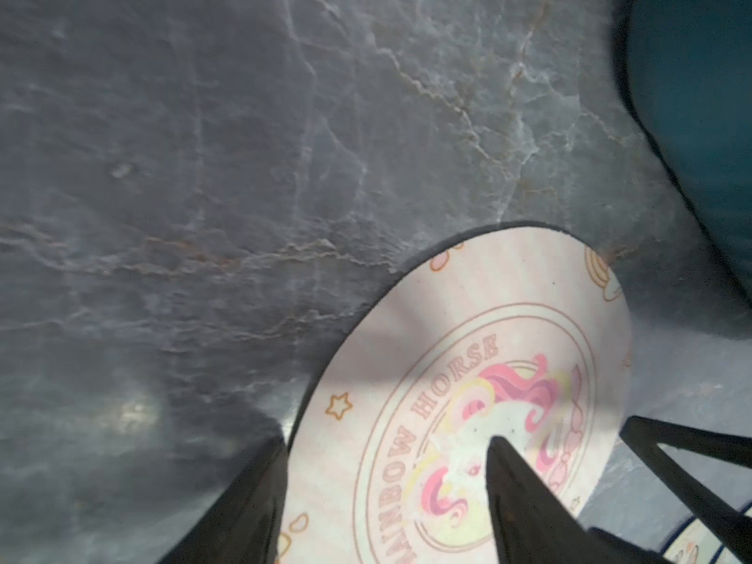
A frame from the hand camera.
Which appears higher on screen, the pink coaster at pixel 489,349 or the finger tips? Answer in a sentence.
The pink coaster at pixel 489,349 is higher in the photo.
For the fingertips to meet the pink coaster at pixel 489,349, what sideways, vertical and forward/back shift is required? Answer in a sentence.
The move is 0.042 m right, 0.013 m up and 0.032 m forward.
